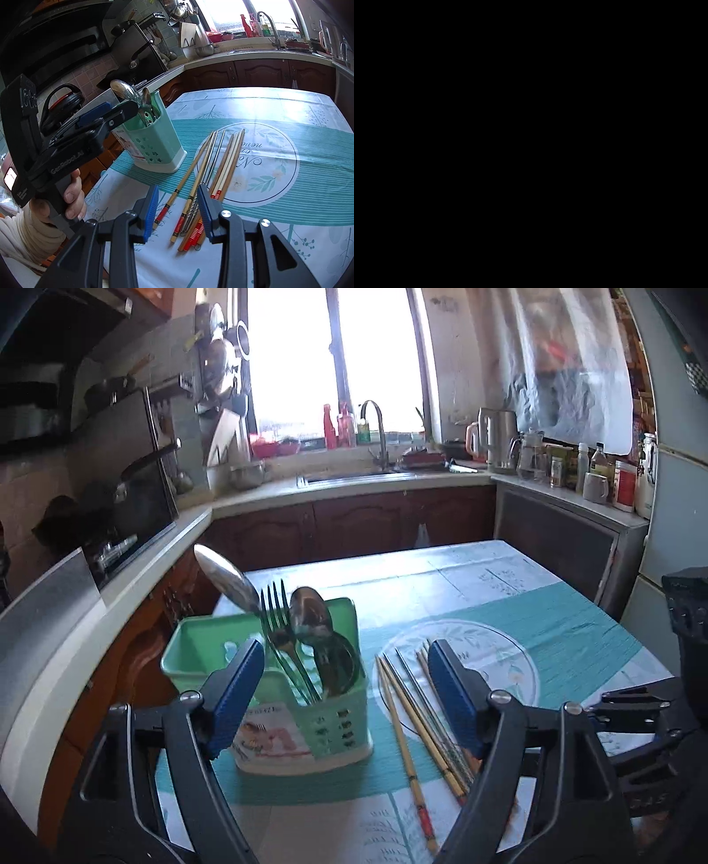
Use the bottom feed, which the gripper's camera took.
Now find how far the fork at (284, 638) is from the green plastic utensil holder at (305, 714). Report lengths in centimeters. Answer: 5.9 cm
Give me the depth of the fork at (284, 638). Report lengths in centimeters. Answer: 19.6 cm
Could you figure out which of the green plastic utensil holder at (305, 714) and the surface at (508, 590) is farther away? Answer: the surface at (508, 590)
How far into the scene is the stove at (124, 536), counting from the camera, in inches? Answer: 23.4 in
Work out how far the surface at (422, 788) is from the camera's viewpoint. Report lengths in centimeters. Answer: 17.9 cm
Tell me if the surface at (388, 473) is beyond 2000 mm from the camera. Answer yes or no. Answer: no
